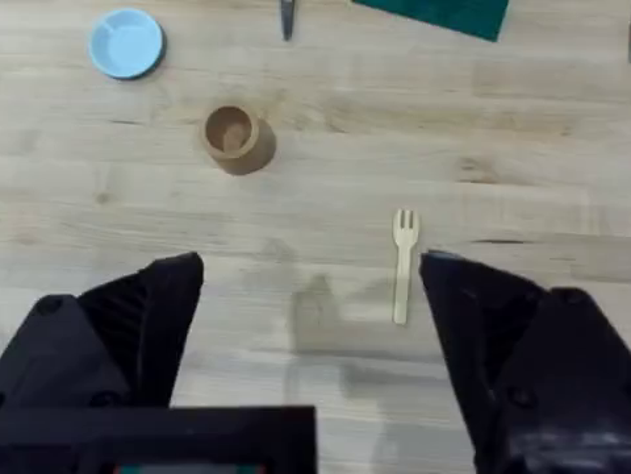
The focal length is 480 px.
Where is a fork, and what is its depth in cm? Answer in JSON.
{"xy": [405, 221], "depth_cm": 48.0}
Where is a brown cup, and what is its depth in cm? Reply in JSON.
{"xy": [237, 136], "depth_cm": 47.4}
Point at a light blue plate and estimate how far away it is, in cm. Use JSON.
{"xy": [128, 37], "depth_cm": 52.2}
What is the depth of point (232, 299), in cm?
47.9
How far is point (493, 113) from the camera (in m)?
0.495
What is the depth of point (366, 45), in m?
0.512
